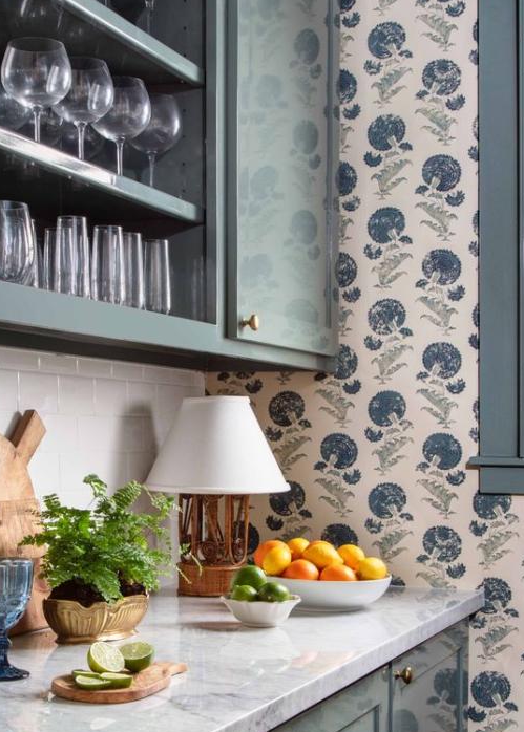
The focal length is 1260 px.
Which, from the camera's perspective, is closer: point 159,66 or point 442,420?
point 159,66

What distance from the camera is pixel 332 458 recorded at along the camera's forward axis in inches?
129

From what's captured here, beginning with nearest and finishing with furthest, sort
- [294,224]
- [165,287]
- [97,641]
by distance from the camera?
1. [97,641]
2. [165,287]
3. [294,224]

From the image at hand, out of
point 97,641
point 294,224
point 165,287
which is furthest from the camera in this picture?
point 294,224

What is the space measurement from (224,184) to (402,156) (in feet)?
2.80

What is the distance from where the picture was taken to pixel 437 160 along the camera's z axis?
3.22m

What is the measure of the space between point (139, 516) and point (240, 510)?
2.64ft

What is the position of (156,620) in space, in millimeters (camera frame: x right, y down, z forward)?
(-208, 506, 2476)

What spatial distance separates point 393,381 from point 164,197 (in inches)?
41.8

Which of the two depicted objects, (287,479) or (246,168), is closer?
(246,168)

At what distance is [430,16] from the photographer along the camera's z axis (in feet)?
10.7

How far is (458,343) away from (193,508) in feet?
2.57

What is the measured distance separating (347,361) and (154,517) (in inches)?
43.4

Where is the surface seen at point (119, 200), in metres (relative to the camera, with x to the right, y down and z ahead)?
(-0.26, -0.30, 2.30)

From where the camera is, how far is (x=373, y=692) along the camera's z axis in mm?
2251

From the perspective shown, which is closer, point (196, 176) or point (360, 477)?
point (196, 176)

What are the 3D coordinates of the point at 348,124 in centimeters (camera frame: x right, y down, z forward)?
(22, -62, 331)

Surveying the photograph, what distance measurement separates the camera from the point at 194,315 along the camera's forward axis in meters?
2.50

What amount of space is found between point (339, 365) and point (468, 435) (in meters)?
0.38

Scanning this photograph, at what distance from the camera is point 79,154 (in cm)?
218

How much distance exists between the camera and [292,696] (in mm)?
1785

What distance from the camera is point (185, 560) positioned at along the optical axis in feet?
9.79

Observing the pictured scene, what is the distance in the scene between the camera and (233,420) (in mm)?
2844
